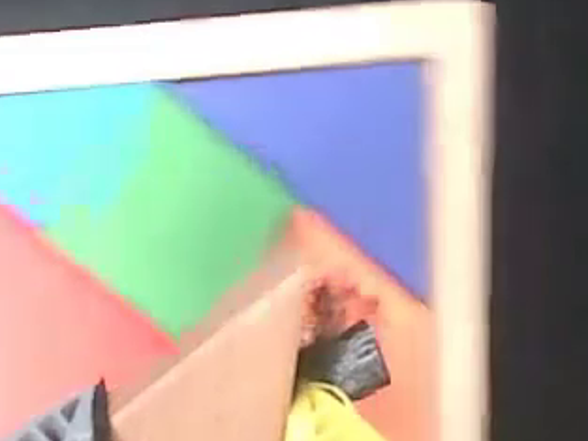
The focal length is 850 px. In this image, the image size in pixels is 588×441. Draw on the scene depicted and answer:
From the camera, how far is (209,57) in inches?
6.34

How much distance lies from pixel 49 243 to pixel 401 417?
0.080 metres

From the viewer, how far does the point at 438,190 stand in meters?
0.174

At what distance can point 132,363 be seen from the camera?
0.160m

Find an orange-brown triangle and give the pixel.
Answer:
(209, 436)

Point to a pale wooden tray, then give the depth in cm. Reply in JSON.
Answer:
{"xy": [145, 30], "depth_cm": 15.8}

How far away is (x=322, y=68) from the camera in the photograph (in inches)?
6.55

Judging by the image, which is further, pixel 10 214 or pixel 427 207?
pixel 427 207

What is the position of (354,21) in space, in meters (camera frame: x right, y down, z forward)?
(0.011, -0.037, 0.166)

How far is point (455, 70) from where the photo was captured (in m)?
0.171

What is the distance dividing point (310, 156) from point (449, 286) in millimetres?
39

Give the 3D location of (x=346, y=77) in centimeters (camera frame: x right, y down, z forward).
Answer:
(1.0, -2.7, 16.7)

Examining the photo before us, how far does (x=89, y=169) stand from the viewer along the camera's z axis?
0.154m

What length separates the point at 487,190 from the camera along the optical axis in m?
0.176

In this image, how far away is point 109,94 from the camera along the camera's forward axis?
15.4 cm

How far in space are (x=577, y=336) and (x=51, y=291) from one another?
10.8 centimetres

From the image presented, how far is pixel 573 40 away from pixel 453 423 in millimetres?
79

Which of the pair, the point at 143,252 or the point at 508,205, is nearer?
the point at 143,252
